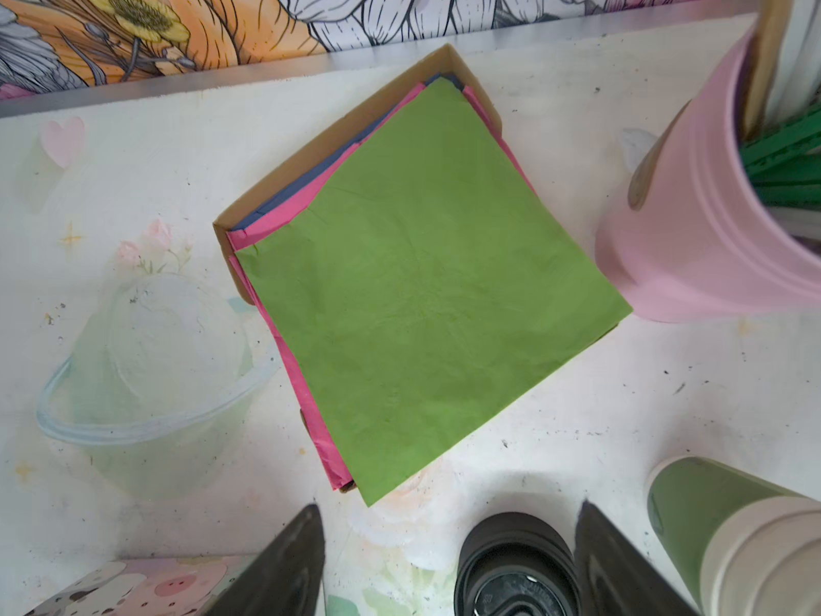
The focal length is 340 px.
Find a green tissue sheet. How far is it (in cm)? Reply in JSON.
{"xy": [424, 299], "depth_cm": 23.5}
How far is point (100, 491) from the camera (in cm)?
32.5
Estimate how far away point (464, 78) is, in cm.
23.6
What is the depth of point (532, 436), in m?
0.27
